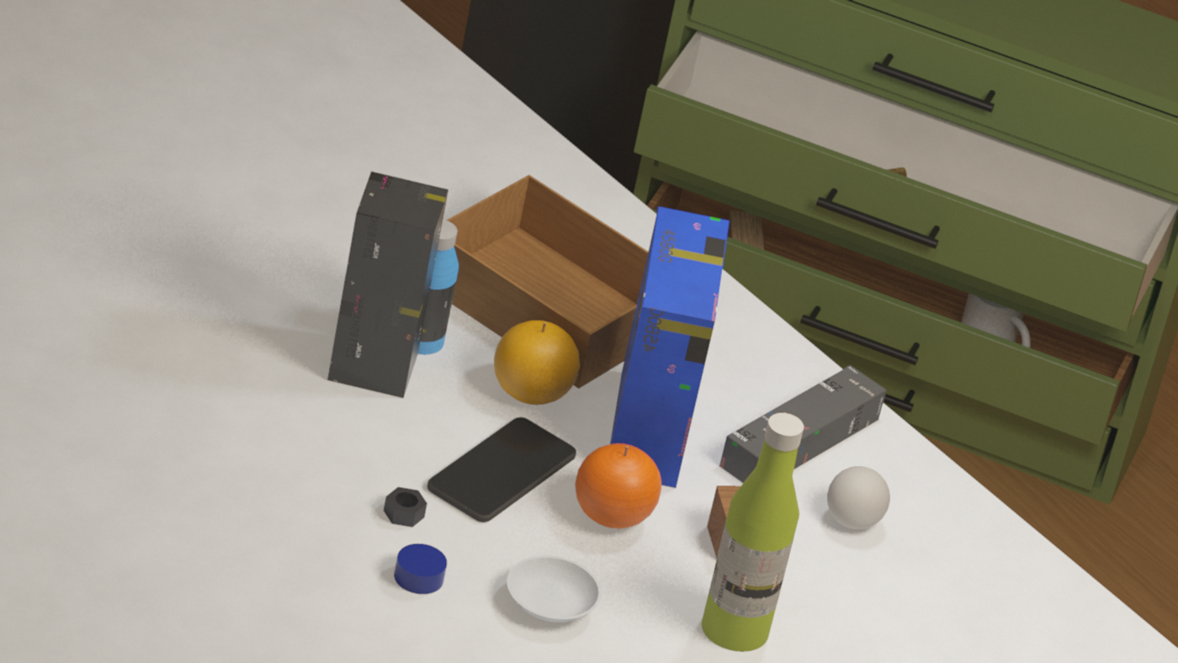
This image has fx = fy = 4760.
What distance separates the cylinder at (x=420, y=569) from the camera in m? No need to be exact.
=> 4.1 meters
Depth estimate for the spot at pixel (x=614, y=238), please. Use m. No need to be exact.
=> 4.5 meters
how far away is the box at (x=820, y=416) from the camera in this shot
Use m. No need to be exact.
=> 4.3 meters
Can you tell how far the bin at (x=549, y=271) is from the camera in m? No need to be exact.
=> 4.5 meters
